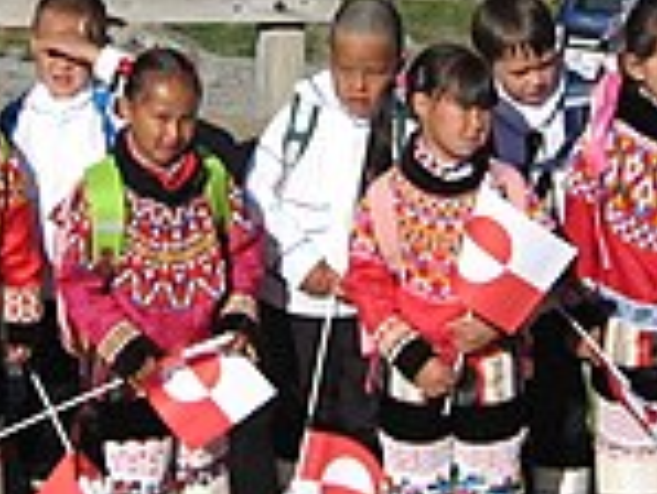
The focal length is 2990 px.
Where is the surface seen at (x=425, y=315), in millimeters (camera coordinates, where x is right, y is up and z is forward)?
(194, -137, 6023)

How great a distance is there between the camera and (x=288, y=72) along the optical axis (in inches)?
297

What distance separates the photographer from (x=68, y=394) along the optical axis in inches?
260

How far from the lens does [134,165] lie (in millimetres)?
6021

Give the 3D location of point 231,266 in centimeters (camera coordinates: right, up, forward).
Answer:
(-20, -4, 615)

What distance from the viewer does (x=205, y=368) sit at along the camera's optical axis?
605cm

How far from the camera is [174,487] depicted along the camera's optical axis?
6.32 metres

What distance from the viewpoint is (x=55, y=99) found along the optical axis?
6396 millimetres

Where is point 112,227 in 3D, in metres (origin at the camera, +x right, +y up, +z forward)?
(-0.43, 0.04, 5.99)

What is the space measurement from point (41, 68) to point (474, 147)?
100cm

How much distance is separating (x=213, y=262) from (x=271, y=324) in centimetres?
53

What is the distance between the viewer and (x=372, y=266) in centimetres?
607

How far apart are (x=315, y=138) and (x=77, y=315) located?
0.65 m

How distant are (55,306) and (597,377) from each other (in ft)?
3.85

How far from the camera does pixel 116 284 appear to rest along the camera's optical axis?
6.09m

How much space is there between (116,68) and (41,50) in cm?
16

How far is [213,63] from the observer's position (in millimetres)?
19446

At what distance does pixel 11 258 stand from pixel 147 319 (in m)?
0.32
